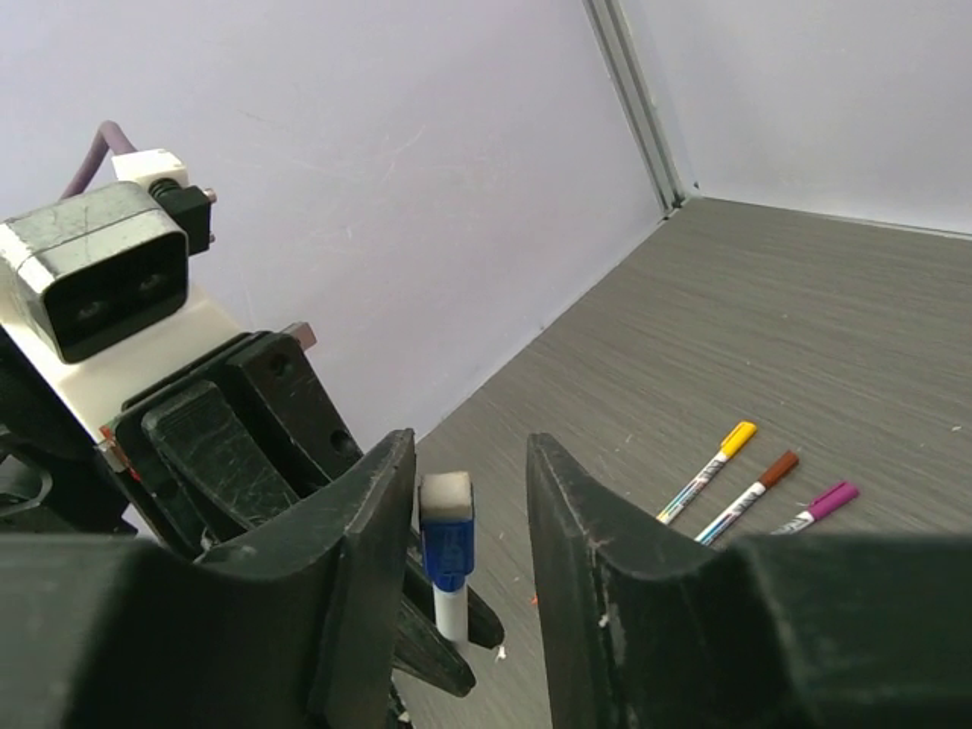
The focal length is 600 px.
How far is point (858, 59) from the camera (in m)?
0.57
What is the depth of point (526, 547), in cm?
59.3
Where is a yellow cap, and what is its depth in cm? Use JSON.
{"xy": [744, 432], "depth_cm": 54.7}
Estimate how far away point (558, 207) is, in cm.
84.7
